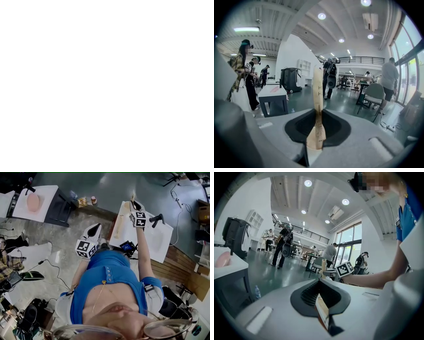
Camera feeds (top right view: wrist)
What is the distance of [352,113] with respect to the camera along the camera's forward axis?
0.998m

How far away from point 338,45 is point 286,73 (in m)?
7.383

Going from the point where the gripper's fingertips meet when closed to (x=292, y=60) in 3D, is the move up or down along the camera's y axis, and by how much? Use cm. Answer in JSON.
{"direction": "up", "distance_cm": 156.8}

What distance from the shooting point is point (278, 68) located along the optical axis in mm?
1817

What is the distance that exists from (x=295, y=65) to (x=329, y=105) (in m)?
3.047

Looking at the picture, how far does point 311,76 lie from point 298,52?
208.3 cm

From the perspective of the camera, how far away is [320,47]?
7.005m

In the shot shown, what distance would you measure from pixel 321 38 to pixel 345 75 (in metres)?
5.823

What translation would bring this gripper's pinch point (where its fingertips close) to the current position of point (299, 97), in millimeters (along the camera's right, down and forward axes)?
(-693, 420, 1520)

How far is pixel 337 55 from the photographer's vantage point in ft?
24.630

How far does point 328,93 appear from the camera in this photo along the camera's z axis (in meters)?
1.872

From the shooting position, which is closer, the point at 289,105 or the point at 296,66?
the point at 289,105

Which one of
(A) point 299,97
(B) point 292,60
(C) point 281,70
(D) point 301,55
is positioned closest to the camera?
(A) point 299,97

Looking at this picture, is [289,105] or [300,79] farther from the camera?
[300,79]

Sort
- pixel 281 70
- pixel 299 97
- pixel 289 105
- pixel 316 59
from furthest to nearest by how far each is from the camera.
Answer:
pixel 316 59, pixel 281 70, pixel 299 97, pixel 289 105

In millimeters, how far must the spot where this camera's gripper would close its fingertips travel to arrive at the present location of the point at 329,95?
1841

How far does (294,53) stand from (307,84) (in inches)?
98.75

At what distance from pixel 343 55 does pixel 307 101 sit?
8.941 metres

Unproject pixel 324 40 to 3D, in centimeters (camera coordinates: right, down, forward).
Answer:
(72.9, -617.1, 549.9)

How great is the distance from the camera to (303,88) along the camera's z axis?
9.763 feet

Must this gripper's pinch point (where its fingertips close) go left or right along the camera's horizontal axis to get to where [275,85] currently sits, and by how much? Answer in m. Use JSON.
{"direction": "left", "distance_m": 1.010}

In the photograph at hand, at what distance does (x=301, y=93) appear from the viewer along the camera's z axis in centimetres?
204.0

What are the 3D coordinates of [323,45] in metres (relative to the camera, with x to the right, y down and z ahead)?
(0.658, -6.044, 6.466)

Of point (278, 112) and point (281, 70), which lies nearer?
point (278, 112)

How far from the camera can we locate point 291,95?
174.7 cm

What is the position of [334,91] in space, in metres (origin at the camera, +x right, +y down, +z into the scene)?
(1.003, 0.451, 3.264)

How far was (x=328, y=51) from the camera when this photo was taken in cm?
657.5
